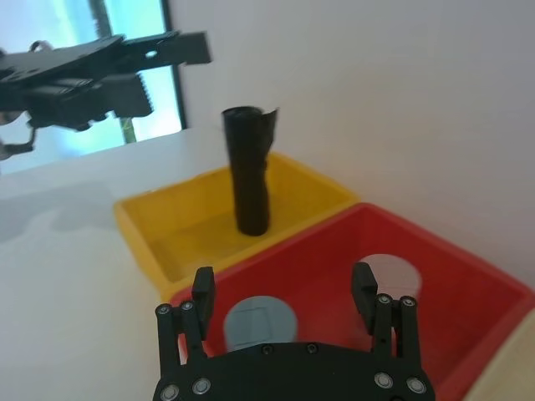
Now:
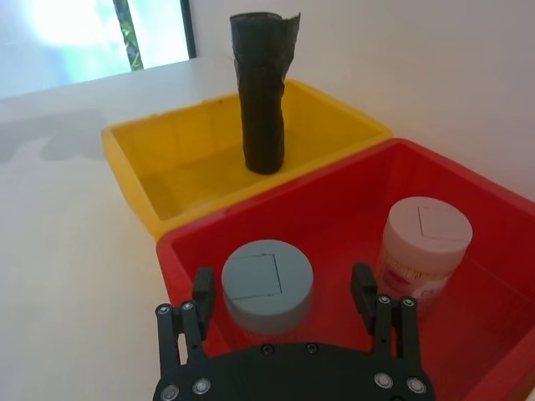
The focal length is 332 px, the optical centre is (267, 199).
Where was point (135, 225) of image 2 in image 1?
[141, 287]
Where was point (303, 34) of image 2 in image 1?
[281, 113]
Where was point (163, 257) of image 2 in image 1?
hidden
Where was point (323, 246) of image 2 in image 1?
[307, 299]
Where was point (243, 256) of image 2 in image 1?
[241, 310]
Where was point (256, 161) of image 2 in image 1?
[246, 226]
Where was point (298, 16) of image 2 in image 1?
[275, 110]
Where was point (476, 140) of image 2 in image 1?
[428, 201]
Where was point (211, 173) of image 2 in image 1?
[207, 237]
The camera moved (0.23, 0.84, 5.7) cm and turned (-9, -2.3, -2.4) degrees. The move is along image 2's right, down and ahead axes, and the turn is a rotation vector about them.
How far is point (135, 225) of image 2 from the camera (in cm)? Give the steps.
In image 1: (141, 287)
Lens distortion: small
Without the rotation = (141, 287) rotated by (9, 2.3, 2.4) degrees = (157, 227)
Disparity in x = 157 - 135 = 22 px
Pixels from centre = 157 - 267 = -110 px
Depth = (focal length * move right - pixels from centre * move ahead) / disparity = (332 * 0.23 - (-110) * 5.7) / 22 = (76.36 - (-627)) / 22 = 703.36 / 22 = 32.0 cm
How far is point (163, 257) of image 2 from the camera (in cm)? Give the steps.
In image 1: hidden, so can't triangulate
Depth ~ 20.8 cm
